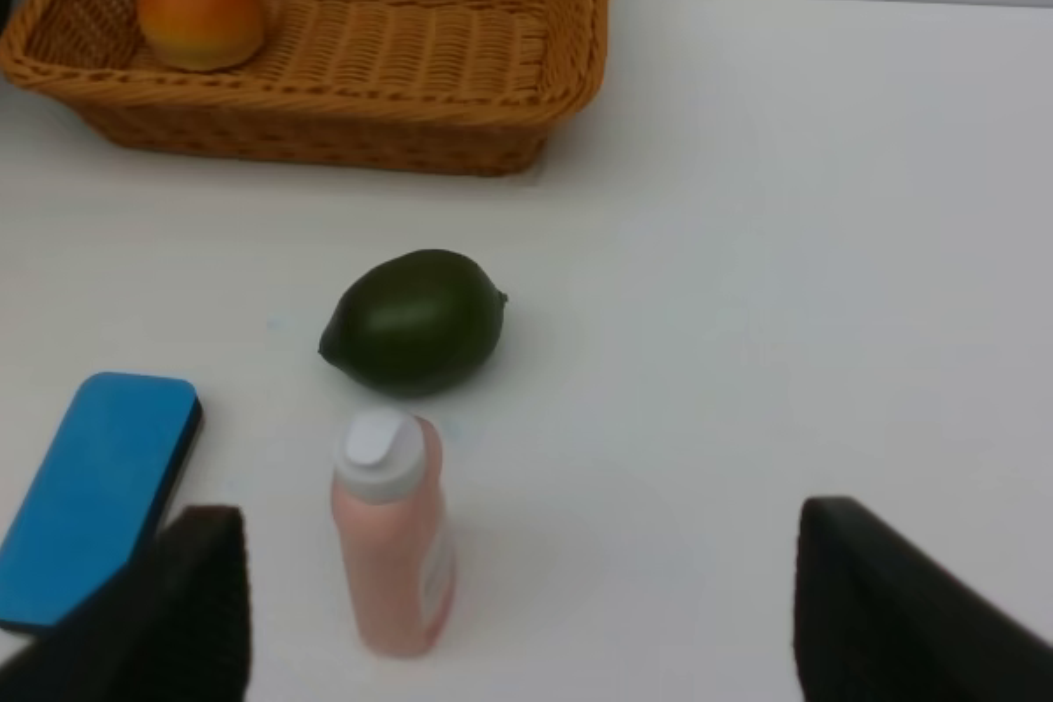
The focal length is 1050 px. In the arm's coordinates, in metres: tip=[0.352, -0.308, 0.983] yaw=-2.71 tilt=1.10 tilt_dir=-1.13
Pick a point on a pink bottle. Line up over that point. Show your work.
Pink bottle: at (390, 532)
Where the gripper would land: below the image
Offset right in the image ≈ -0.038 m
Offset up in the image ≈ 0.092 m
Image right, in the arm's axes = (cos(yaw), sin(yaw)) = (cos(-2.71), sin(-2.71)) = (-0.908, -0.418)
Image up, in the arm's axes = (-sin(yaw), cos(yaw)) = (0.418, -0.908)
Move = offset right × image right + offset up × image up = -0.038 × (-0.908, -0.418) + 0.092 × (0.418, -0.908) = (0.073, -0.068) m
New position = tip + move = (0.352, -0.308) + (0.073, -0.068) = (0.425, -0.376) m
Length of the move = √(0.073² + (-0.068)²) = 0.100 m
Lined up before moving (within 0.02 m)? 0.100 ≥ 0.02, so no
